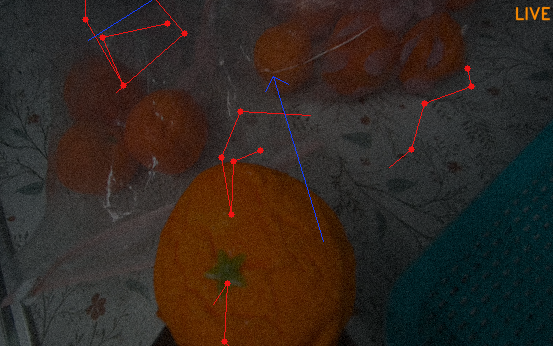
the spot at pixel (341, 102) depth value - 0.294m
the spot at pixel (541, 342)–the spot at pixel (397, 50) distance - 0.251m
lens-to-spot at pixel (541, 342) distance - 0.199m
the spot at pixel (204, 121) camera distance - 0.230m
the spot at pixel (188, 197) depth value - 0.074m
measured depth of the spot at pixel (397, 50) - 0.252m
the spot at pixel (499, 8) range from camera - 0.363m
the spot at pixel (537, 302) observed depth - 0.210m
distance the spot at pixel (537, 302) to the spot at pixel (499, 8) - 0.355m
